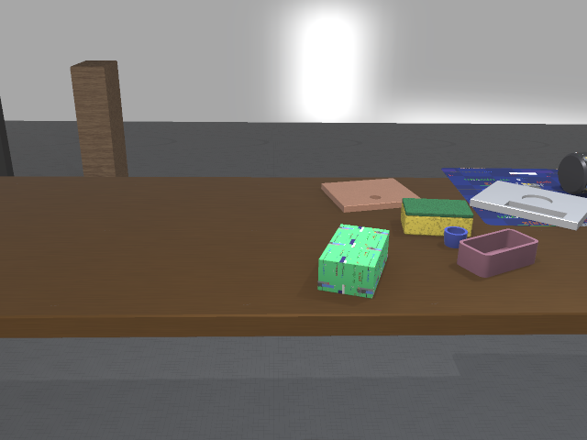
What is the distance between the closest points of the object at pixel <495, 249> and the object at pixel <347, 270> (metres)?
About 0.093 m.
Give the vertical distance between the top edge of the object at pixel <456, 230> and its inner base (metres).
About 0.019 m.
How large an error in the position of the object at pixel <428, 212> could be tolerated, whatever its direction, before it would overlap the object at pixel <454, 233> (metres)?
About 0.011 m.
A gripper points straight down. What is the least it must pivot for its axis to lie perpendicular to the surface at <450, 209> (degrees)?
About 1°.
